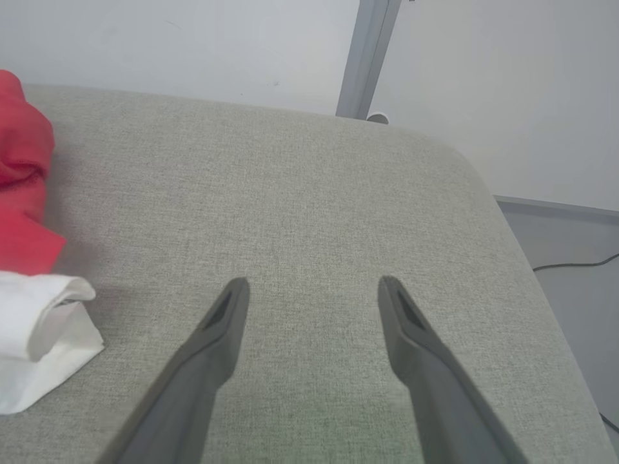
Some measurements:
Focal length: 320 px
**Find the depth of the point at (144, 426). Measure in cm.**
5.6 cm

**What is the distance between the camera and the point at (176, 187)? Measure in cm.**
24.2 cm

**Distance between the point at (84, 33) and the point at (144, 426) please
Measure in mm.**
558 mm

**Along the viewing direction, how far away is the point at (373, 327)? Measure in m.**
0.204 m

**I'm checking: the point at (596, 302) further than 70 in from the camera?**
no

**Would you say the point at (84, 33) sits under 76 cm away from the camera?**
yes

